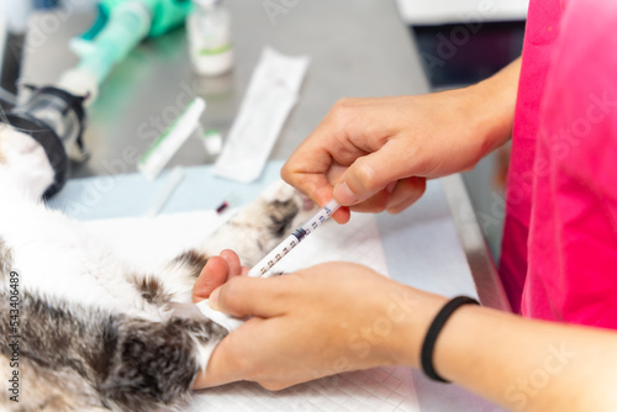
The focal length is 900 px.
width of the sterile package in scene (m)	0.04
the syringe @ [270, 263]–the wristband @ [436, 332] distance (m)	0.14
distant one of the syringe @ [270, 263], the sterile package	sterile package
